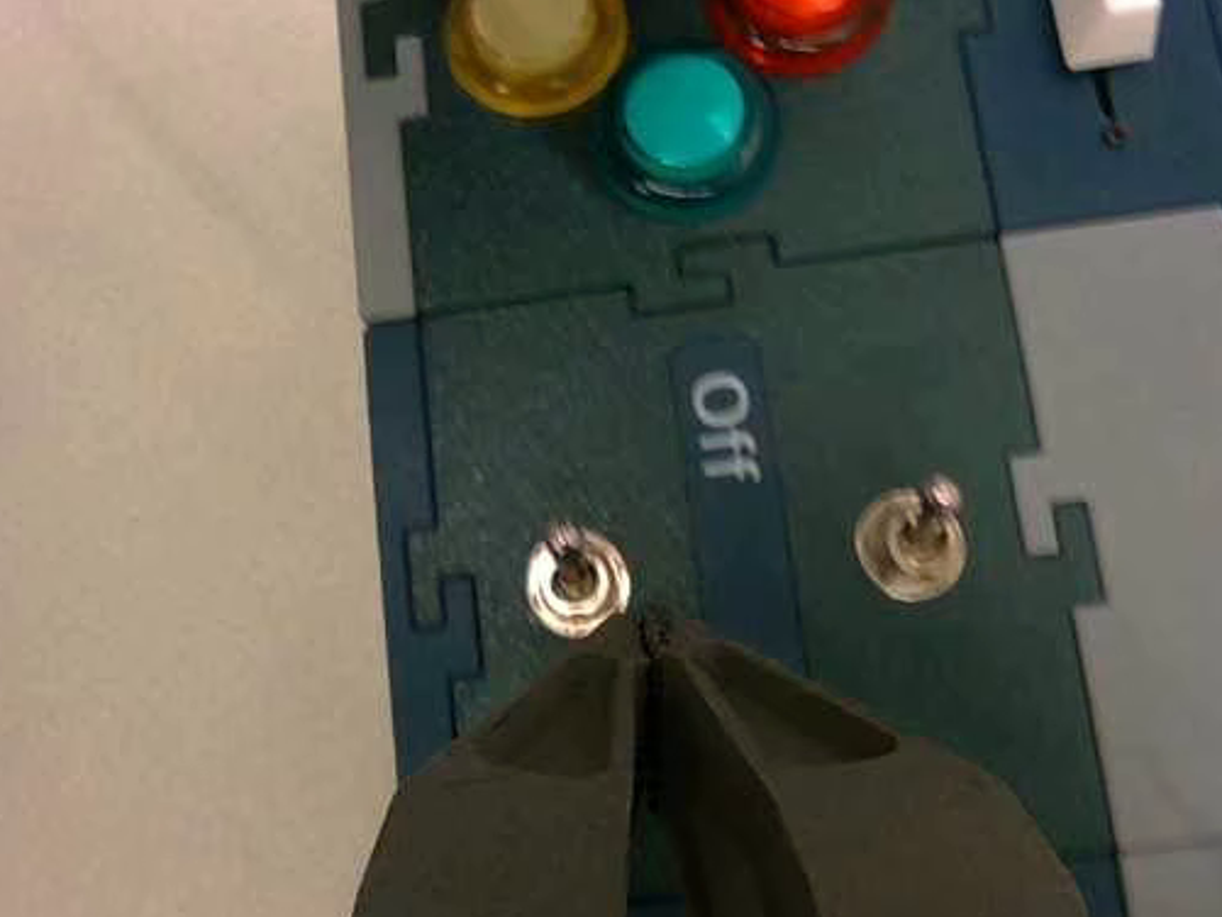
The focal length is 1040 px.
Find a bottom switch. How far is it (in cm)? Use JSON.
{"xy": [574, 581], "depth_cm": 17.1}
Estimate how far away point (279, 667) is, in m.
0.263
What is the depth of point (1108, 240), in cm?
17.3
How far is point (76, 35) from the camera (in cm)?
30.1
